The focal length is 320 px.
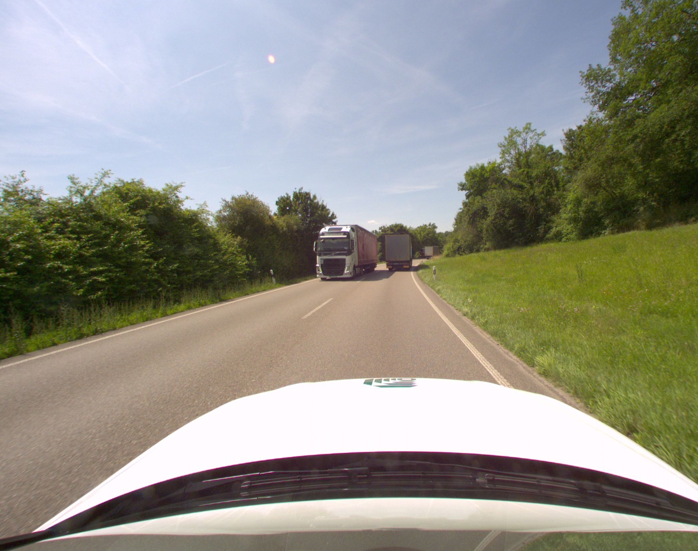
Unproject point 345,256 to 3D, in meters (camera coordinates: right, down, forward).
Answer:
(-0.13, -1.38, 22.93)

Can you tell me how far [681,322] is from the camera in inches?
186

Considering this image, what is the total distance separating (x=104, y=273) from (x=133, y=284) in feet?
3.47

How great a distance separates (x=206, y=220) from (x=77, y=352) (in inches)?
464

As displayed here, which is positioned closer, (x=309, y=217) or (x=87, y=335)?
(x=87, y=335)

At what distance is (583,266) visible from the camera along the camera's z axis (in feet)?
36.8

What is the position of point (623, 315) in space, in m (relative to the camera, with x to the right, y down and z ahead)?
(5.48, 0.79, 5.89)

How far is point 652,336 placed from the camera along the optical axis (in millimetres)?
4756

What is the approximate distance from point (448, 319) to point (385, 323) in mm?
1632

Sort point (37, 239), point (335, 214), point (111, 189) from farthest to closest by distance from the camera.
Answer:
point (335, 214) > point (111, 189) > point (37, 239)

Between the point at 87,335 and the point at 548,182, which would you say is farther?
the point at 548,182

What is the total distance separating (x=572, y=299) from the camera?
7.75 metres

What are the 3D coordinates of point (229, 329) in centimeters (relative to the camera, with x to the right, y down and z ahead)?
(-258, 116, 757)

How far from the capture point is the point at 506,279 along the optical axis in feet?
43.8

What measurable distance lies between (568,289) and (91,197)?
14945 mm

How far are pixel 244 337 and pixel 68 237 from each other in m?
7.02

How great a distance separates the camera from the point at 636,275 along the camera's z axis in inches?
290

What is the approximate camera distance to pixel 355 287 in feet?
56.1

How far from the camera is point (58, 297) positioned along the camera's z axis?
8.95 metres

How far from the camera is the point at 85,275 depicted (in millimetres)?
10011

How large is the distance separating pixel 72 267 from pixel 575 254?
1851cm

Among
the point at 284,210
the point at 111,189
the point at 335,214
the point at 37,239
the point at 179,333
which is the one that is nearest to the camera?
the point at 179,333

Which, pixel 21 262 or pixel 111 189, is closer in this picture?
pixel 21 262
